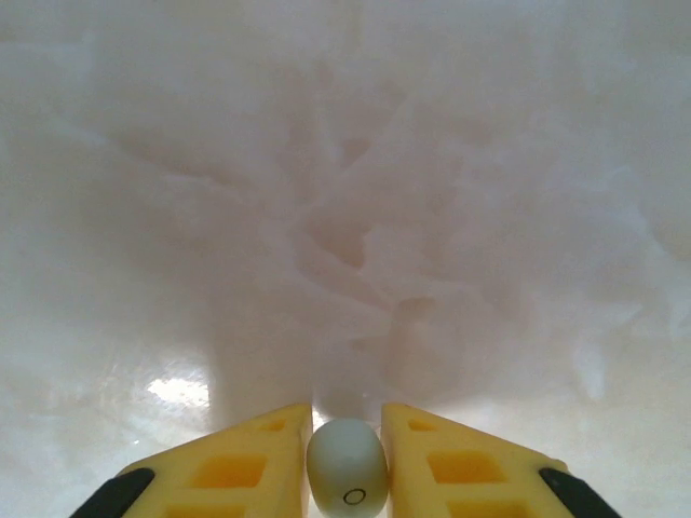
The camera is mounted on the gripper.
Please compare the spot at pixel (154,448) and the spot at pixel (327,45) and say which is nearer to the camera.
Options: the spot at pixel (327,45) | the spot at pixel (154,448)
the spot at pixel (327,45)
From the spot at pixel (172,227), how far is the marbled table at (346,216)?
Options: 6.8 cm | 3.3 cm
3.3 cm
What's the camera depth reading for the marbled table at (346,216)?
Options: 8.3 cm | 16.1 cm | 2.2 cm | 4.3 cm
8.3 cm
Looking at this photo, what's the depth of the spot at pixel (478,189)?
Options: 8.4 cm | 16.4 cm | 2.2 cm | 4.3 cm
8.4 cm
